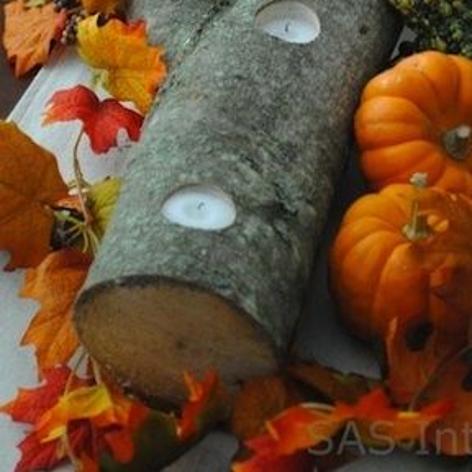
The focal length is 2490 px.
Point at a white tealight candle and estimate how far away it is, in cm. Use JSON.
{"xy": [200, 207], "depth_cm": 131.8}
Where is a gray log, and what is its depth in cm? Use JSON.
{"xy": [312, 86], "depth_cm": 141.4}
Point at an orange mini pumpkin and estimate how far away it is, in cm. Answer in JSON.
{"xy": [417, 261], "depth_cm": 133.1}
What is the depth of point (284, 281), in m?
1.314
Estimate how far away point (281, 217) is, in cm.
133.8
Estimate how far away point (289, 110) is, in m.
1.391
